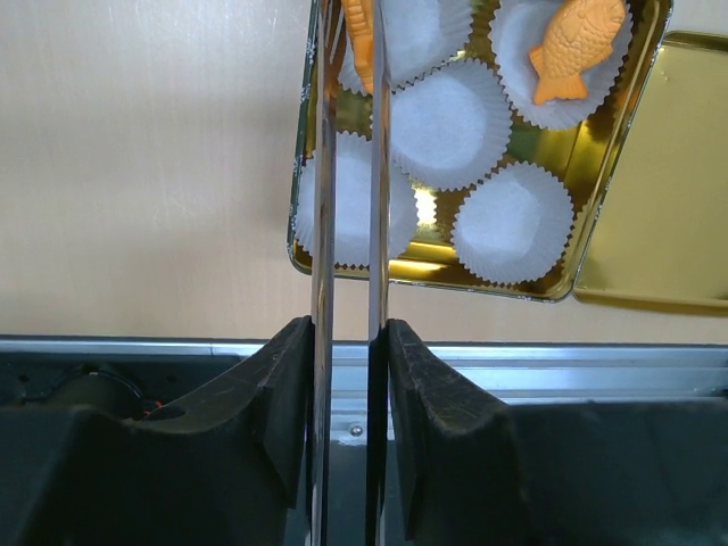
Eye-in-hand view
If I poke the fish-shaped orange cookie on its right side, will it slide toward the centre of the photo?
yes

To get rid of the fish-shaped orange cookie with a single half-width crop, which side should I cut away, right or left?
right

